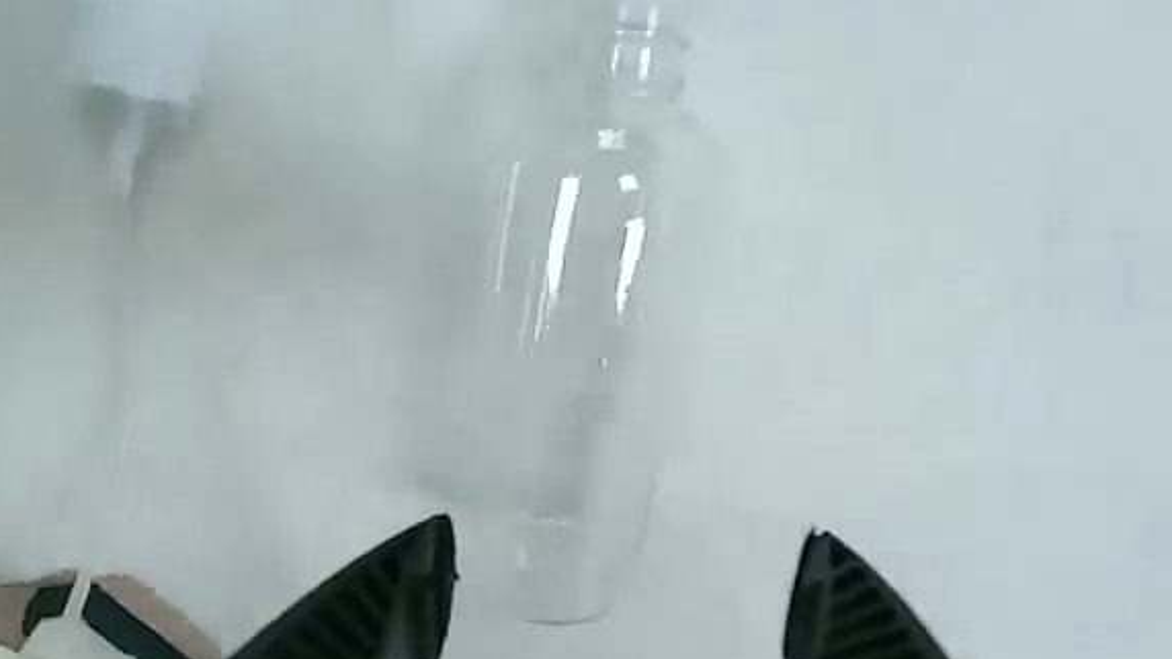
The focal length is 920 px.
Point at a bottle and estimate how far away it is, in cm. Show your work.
Location: (546, 475)
Edge pixels: (523, 617), (607, 25)
Size in pixels = sqrt((607 - 523)^2 + (617 - 25)^2) = 598 px
Physical size ≈ 12.9 cm
Distance = focal length * physical size / size in pixels = 920 * 12.9 / 598 = 19.8 cm
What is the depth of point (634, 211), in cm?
18.6
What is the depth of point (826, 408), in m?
0.202
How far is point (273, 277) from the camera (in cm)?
18.9
